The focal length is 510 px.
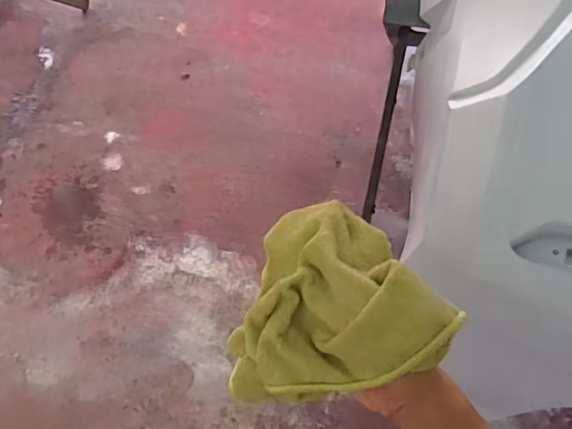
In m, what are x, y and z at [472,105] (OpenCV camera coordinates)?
(0.207, -0.121, 0.564)

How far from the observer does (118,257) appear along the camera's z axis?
162.3 centimetres

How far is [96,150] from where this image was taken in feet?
6.021

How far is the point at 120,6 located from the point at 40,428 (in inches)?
67.56

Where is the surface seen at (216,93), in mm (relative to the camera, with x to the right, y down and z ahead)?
(-263, -460, 1931)

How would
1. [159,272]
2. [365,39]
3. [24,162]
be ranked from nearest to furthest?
[159,272] → [24,162] → [365,39]

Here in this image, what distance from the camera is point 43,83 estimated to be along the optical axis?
6.601ft

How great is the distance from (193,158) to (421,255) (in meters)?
1.308

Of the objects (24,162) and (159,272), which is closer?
(159,272)

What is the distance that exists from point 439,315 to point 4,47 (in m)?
2.313

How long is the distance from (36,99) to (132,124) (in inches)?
17.24

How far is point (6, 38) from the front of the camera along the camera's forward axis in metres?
2.142

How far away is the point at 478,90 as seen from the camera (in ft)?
1.885

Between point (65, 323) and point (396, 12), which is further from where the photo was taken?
point (65, 323)

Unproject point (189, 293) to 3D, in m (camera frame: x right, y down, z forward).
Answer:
(-0.297, 0.243, 1.556)

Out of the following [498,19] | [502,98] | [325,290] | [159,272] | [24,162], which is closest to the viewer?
[325,290]

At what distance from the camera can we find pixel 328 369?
0.427m

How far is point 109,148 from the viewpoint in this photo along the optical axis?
1.835 m

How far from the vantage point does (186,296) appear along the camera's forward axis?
61.21 inches

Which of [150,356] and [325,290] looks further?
[150,356]

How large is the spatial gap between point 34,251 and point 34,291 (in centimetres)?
14.0

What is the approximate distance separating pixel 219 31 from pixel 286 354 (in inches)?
75.77

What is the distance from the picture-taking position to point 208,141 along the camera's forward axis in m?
1.820
